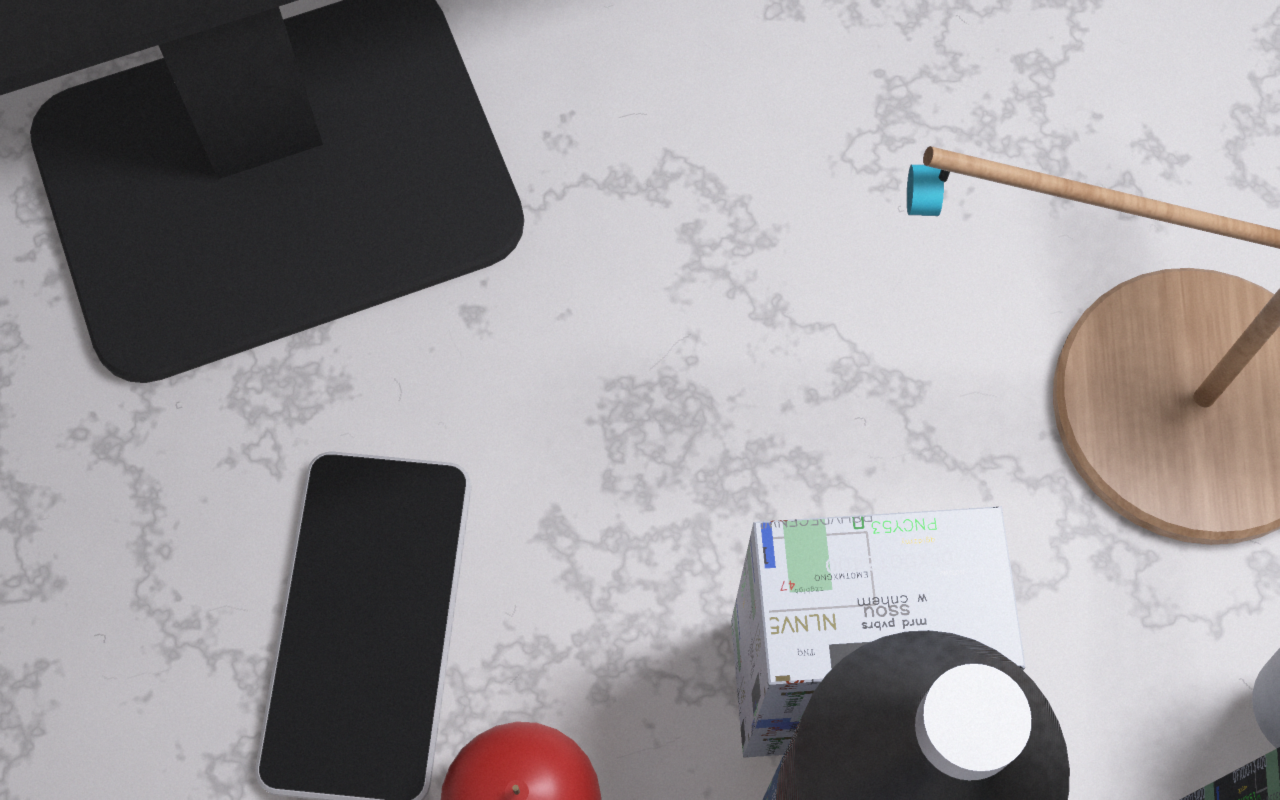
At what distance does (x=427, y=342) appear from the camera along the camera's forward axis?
87.6 centimetres

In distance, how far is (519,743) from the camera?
2.453 feet

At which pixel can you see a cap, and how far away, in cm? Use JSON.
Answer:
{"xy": [924, 191], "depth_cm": 65.4}

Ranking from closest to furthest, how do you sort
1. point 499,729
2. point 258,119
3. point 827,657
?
point 827,657 < point 499,729 < point 258,119

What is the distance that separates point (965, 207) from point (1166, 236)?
102mm

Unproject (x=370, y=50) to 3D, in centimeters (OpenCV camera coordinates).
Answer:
(-13.9, -18.1, 92.4)

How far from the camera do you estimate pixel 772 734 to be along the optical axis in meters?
0.75

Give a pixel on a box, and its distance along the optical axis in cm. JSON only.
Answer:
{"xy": [859, 600], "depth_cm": 67.0}

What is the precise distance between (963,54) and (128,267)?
1.445 ft

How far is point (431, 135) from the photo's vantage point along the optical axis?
2.972ft

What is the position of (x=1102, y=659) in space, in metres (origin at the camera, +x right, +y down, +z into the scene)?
(0.213, 0.119, 0.821)

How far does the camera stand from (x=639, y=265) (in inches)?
35.10

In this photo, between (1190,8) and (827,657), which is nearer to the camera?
(827,657)

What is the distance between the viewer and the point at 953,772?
1.650 feet

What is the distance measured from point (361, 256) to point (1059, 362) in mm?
344

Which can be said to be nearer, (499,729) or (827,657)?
(827,657)

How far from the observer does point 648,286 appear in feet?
2.91

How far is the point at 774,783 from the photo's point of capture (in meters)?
0.66

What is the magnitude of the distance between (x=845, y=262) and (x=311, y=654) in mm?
322
